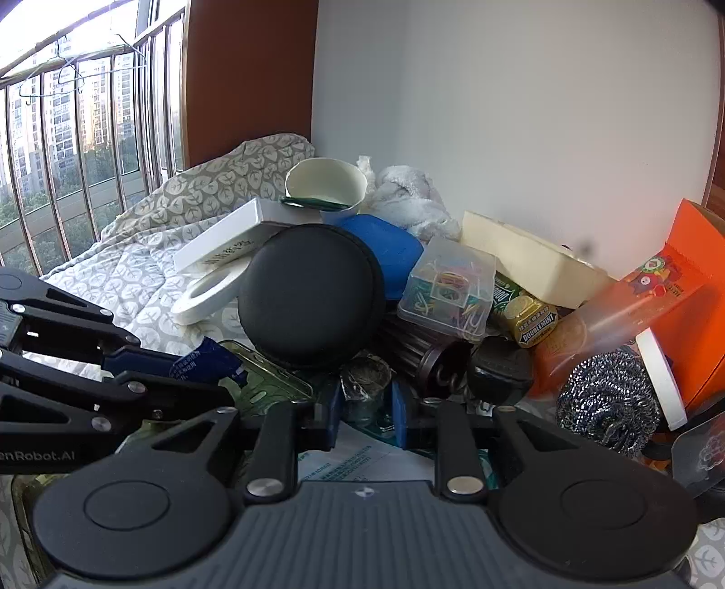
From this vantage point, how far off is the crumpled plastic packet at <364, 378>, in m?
The camera is separated from the crumpled plastic packet at <364, 378> by 0.132 meters.
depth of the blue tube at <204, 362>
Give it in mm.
From where the picture was taken, the blue tube at <204, 362> is about 123 millimeters away.
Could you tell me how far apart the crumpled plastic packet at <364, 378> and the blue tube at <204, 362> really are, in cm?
As the crow flies, the crumpled plastic packet at <364, 378> to the blue tube at <204, 362> is 6.6 centimeters.
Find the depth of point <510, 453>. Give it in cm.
Seen from the camera, point <510, 453> lies at a depth of 6.6 centimeters.
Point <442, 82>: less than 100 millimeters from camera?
nope
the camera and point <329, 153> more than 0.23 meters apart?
yep
